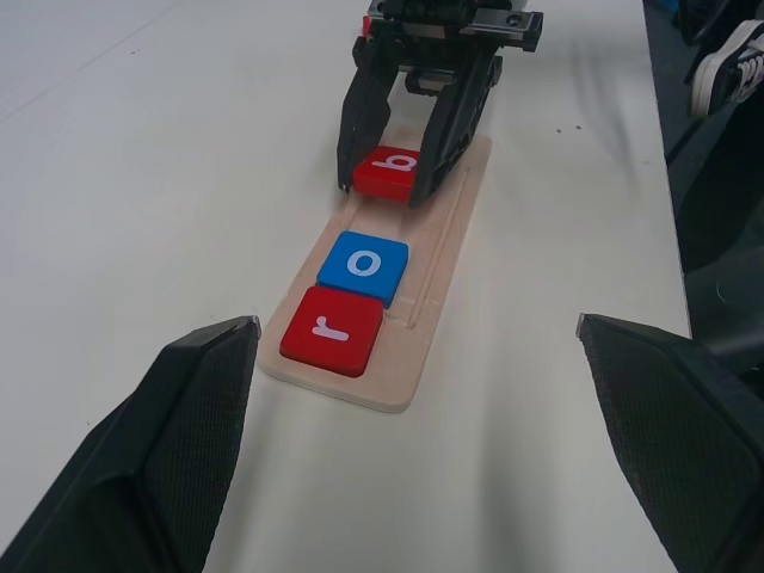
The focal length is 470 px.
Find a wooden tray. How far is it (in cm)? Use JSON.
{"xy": [444, 245], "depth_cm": 20.6}
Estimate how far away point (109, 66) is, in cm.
32.2
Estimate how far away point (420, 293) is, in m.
0.189
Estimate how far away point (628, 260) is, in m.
0.207
